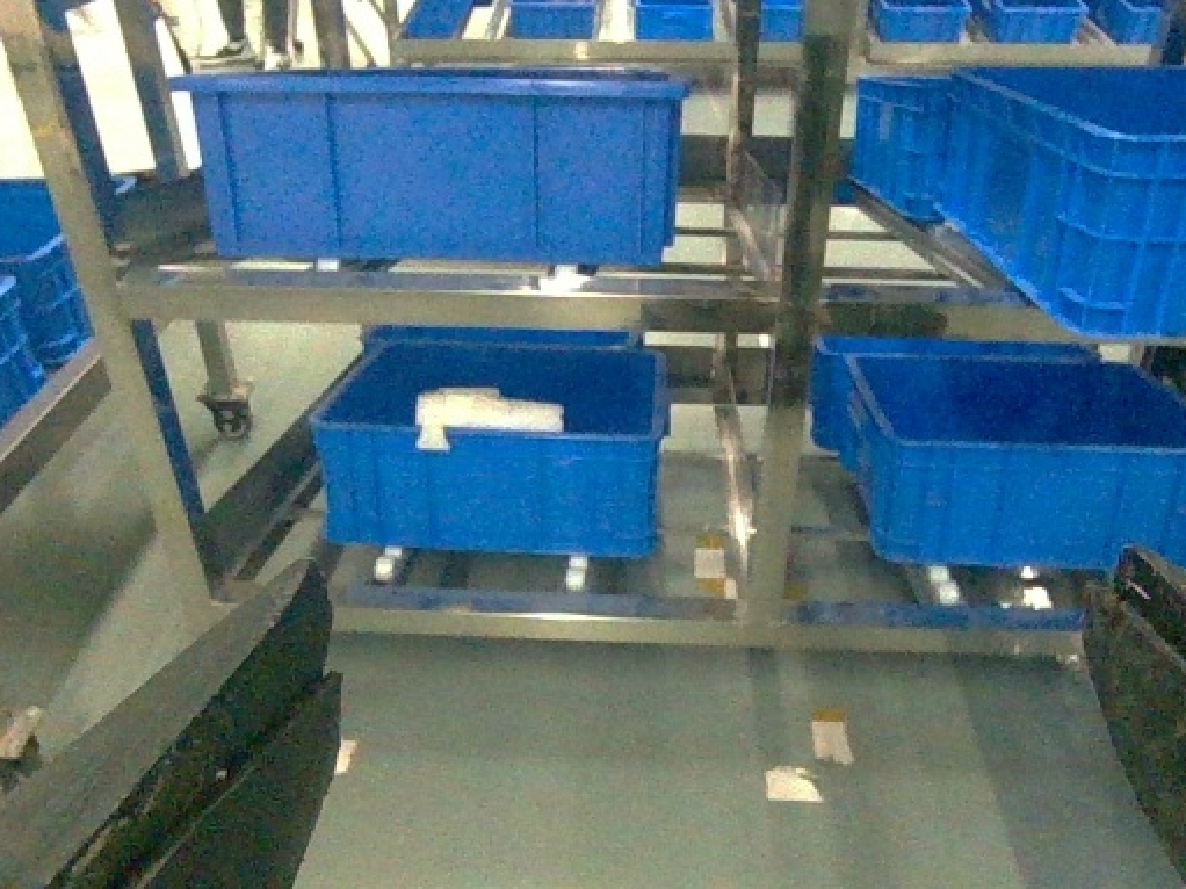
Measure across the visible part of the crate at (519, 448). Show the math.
Physical size ≈ 40.6 cm
Endpoints: (315, 440), (659, 455)
Size in pixels = √((659 - 315)² + (455 - 440)²) = 344 px
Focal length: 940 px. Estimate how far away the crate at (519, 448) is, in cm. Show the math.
Depth = focal length · physical size / size in pixels = 940 · 40.6 / 344 = 110.9 cm
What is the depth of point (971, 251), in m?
1.040
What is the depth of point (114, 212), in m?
0.865
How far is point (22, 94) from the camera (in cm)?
79.1
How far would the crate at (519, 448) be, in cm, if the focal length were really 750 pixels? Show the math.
Depth = focal length · physical size / size in pixels = 750 · 40.6 / 344 = 88.5 cm
